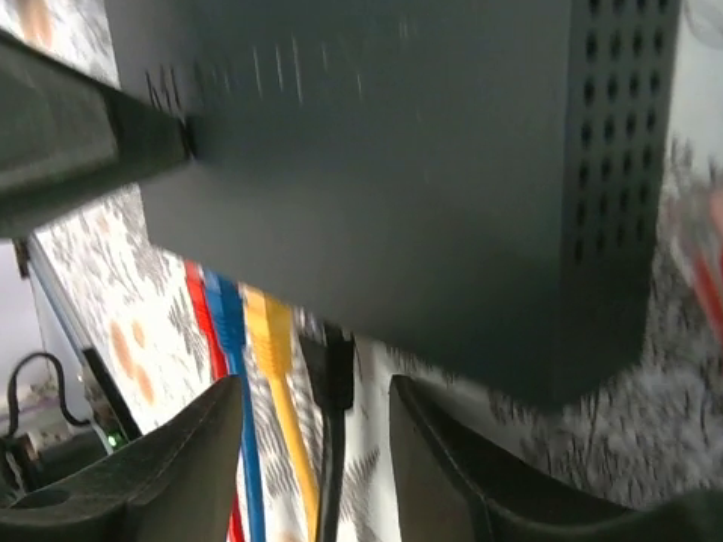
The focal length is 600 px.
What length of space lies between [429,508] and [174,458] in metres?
0.040

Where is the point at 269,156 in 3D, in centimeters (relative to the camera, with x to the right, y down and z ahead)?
(-1.9, -2.4, 12.5)

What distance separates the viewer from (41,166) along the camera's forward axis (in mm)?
119

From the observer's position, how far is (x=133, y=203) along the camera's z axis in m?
0.285

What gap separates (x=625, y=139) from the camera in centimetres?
7.9

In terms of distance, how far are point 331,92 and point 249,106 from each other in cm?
3.0

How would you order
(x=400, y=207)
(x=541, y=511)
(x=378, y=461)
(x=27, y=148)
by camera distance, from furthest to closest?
(x=378, y=461), (x=27, y=148), (x=400, y=207), (x=541, y=511)

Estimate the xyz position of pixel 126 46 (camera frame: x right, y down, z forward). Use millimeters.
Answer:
(-69, -66, 172)

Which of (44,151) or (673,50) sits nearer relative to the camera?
(673,50)

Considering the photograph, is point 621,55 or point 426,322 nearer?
point 621,55

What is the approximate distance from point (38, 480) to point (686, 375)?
1.407 ft

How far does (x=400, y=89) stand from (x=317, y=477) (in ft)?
0.487

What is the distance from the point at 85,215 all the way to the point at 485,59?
0.349 meters

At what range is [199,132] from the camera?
14.9 centimetres

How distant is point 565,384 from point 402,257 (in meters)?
0.032

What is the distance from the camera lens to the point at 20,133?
4.66 inches

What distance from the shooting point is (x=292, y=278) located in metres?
0.130

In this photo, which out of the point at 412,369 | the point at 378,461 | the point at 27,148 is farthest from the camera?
the point at 378,461

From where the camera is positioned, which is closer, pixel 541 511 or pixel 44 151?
pixel 541 511

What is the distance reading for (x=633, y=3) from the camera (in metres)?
0.074

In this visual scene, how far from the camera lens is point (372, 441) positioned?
0.554ft

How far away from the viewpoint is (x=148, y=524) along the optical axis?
0.064m

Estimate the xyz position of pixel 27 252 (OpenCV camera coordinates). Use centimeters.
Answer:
(-35.9, -2.0, 61.5)
